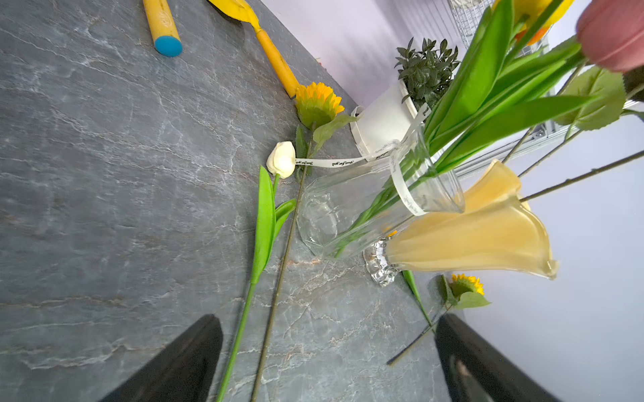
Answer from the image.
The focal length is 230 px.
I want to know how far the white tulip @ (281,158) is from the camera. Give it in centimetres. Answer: I'd estimate 28.1 centimetres.
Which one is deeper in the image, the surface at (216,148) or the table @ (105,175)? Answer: It would be the surface at (216,148).
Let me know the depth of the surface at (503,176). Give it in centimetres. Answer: The depth is 27.5 centimetres.
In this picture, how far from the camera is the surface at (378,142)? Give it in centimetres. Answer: 50.3 centimetres from the camera.
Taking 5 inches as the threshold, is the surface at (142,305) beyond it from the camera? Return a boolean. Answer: True
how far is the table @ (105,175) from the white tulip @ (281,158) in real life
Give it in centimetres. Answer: approx 16.0 centimetres
